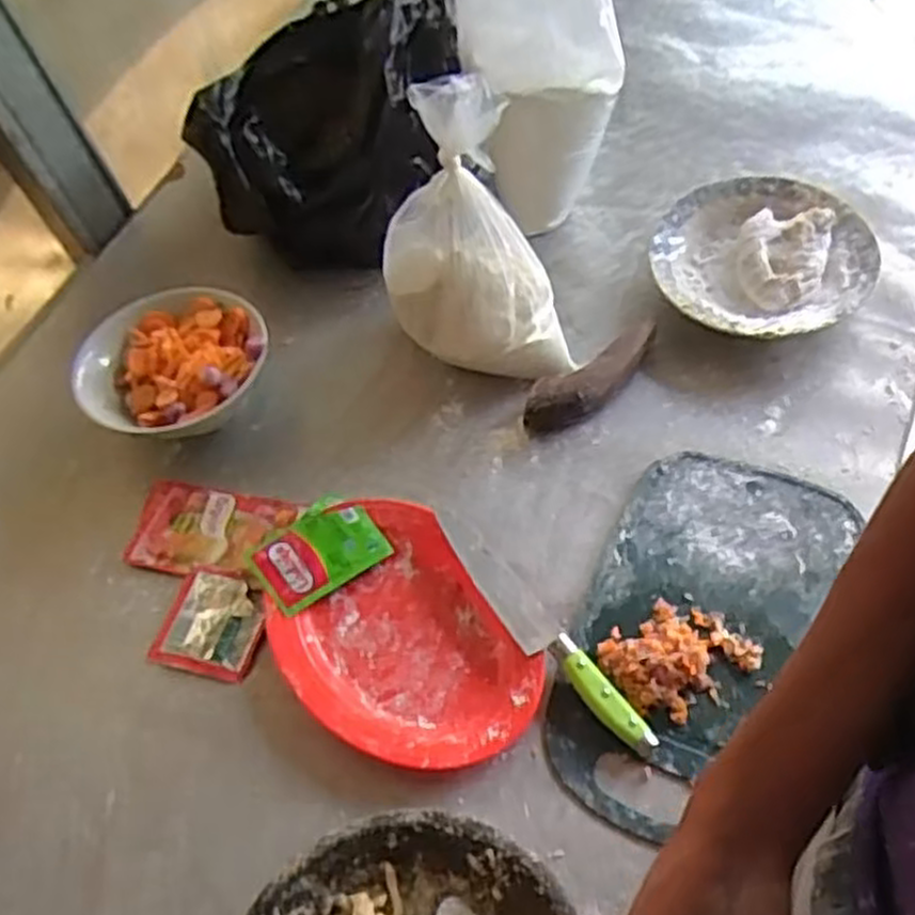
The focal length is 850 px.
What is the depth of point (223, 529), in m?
0.66
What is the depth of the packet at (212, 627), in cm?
63.0
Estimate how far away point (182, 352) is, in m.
0.68
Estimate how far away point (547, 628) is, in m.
0.60
